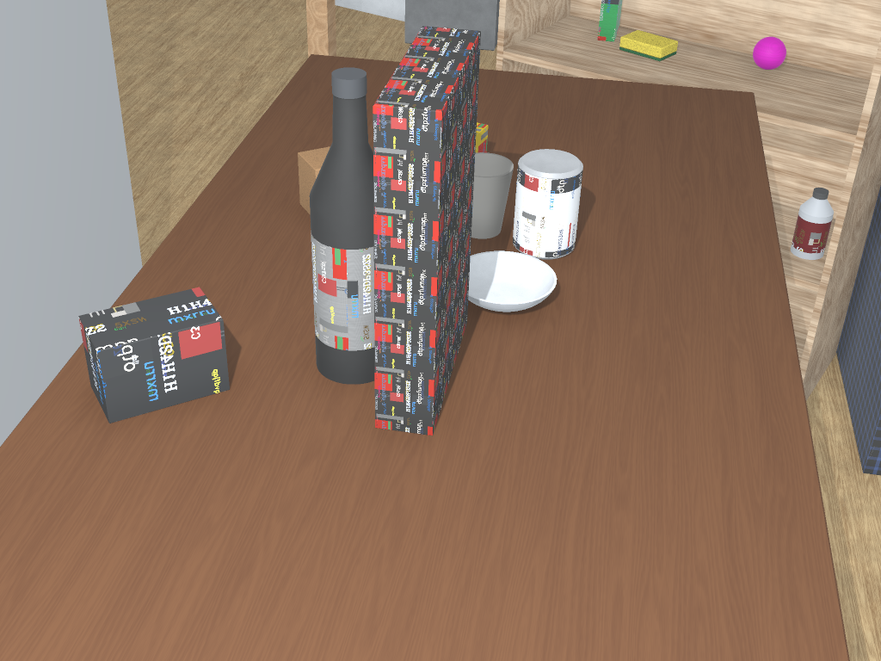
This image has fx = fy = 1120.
[INFO] Euclidean the bowl @ (508, 281)–the box @ (155, 353): 42 centimetres
[INFO] true distance the bottle @ (345, 239) to the spot at pixel (190, 350): 18 centimetres
[INFO] the box @ (155, 353) distance from lens: 102 centimetres
[INFO] camera depth of the bottle @ (345, 239): 101 centimetres
[INFO] distance camera to the spot at pixel (115, 361): 100 centimetres
